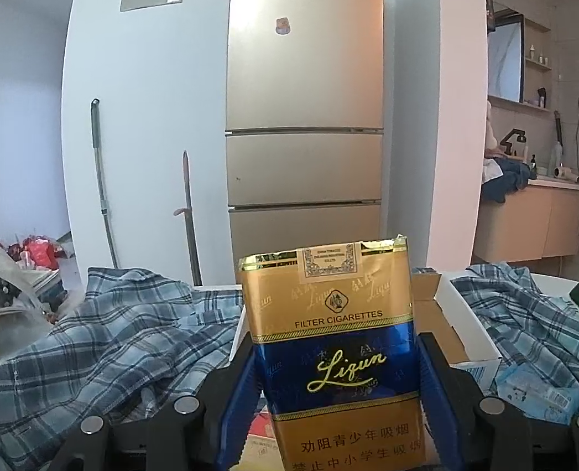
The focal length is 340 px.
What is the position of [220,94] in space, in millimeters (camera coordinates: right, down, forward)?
(-337, -654, 1482)

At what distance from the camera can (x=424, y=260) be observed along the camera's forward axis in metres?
1.372

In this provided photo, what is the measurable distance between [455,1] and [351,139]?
78.6 centimetres

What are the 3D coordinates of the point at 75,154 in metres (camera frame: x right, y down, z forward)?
(-1.117, -0.418, 1.466)

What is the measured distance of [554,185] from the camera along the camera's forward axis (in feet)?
4.171

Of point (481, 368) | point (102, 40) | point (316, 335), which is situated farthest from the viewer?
point (102, 40)

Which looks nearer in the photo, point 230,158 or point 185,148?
point 230,158

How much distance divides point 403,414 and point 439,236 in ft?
4.452

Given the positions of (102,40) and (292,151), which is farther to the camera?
(102,40)

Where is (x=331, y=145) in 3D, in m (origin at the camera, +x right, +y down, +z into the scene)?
(0.134, -0.297, 1.095)

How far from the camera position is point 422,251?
138.1cm

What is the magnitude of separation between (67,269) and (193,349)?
9.364 feet

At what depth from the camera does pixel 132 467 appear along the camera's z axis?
66 mm

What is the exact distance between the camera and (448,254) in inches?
53.17

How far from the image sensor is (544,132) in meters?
1.642

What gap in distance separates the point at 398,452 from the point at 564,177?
2.101 meters

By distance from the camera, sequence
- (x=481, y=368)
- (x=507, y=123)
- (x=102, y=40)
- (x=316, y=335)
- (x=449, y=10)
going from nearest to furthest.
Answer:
(x=316, y=335) < (x=481, y=368) < (x=449, y=10) < (x=102, y=40) < (x=507, y=123)

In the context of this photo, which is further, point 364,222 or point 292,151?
point 364,222

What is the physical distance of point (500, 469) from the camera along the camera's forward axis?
4.7 cm

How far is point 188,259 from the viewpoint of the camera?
1692 millimetres

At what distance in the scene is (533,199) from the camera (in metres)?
1.283

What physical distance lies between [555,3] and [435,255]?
6.782ft

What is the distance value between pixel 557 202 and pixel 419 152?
79.1 cm
